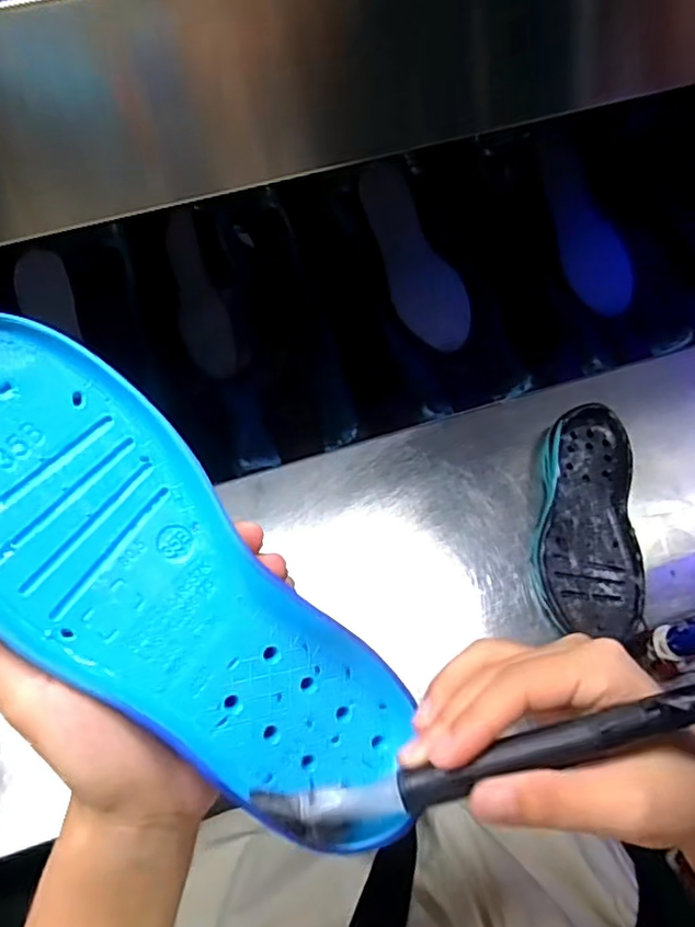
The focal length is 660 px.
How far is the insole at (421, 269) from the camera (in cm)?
71.7
